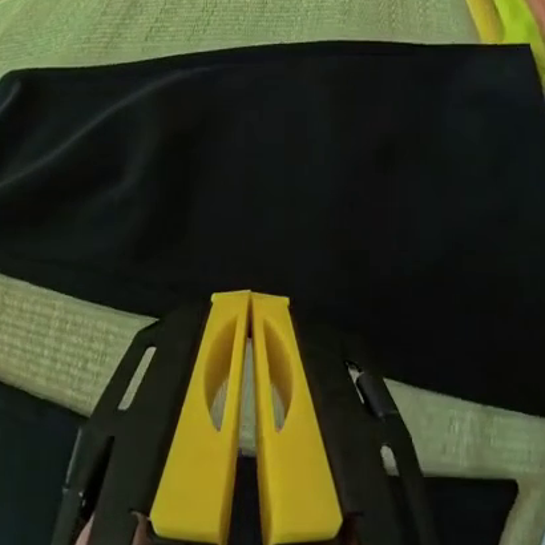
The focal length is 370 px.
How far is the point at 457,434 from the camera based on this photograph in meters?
0.19

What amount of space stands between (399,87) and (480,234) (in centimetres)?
12.6

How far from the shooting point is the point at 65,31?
325mm

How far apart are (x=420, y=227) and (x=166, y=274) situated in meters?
0.17

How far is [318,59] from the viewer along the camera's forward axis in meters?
0.27

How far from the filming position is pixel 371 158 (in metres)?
0.24

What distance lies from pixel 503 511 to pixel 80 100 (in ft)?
1.43

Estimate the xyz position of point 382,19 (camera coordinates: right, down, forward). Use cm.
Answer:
(10.0, -22.8, 28.8)

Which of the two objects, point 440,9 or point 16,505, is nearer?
point 16,505

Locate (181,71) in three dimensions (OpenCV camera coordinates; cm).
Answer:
(-7.3, -16.9, 28.2)

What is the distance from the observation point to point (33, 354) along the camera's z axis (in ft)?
0.75

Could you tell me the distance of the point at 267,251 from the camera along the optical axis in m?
0.23

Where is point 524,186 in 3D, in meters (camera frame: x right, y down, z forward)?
(0.174, -0.062, 0.223)

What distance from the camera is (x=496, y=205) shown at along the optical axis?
8.90 inches

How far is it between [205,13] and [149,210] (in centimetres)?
21.6

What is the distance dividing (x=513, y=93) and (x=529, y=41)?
6.5 centimetres

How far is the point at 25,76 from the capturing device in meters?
0.29

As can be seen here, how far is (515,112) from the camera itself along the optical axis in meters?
0.23

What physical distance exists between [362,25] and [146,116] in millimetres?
200
